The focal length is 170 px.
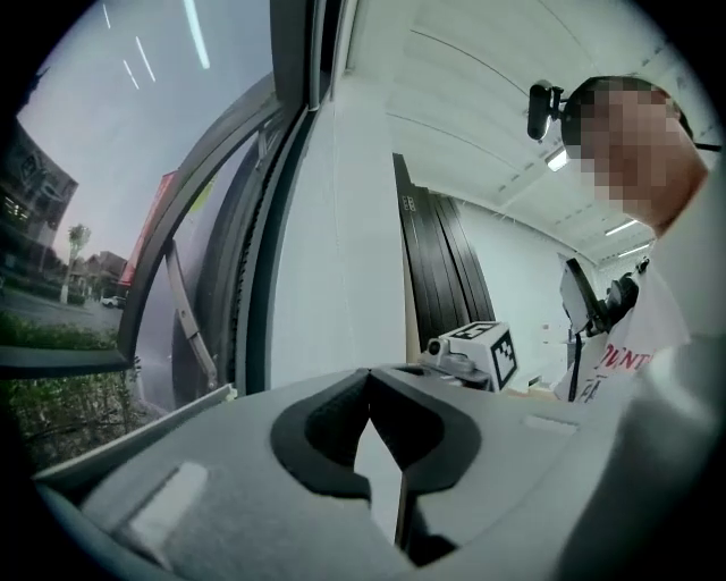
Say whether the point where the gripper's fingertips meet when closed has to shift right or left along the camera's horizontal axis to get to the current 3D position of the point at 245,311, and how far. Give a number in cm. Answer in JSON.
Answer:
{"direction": "left", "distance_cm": 18.6}

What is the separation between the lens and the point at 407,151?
146.0 centimetres

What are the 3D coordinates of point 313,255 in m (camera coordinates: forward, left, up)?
(0.319, 0.099, 0.063)

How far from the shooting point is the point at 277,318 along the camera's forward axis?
280 millimetres

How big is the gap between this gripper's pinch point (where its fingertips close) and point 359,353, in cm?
19.7

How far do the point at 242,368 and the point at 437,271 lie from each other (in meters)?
0.580

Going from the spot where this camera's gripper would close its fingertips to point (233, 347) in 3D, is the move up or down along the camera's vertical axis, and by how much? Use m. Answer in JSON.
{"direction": "down", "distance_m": 0.028}

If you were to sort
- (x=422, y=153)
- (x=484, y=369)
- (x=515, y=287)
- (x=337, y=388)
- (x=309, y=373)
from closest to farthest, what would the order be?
(x=337, y=388) < (x=484, y=369) < (x=309, y=373) < (x=422, y=153) < (x=515, y=287)

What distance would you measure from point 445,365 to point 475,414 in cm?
13.5

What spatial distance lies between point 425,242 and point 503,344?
0.345 m

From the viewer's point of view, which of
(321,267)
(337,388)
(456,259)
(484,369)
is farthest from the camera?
(456,259)

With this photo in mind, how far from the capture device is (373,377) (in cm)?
9.5

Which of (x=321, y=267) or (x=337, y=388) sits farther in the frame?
(x=321, y=267)

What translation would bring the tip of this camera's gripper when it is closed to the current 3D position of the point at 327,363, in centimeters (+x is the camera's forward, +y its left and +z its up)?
(17.0, 7.4, -7.7)

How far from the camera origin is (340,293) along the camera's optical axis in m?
0.313

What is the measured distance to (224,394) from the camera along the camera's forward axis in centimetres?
16.2

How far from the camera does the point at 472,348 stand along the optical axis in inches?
6.00

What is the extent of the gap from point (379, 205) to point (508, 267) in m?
2.360

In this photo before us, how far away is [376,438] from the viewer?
0.848 ft

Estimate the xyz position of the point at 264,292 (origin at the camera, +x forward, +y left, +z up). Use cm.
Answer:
(25.7, 16.4, -0.6)

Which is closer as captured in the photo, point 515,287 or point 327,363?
point 327,363

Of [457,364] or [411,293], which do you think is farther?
[411,293]

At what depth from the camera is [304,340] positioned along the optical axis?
0.923 ft

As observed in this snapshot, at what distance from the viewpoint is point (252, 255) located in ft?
0.776

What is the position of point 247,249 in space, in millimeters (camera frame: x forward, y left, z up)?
(229, 179, 60)

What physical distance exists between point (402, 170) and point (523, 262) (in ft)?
8.574

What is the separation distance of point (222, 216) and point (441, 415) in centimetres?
37.1
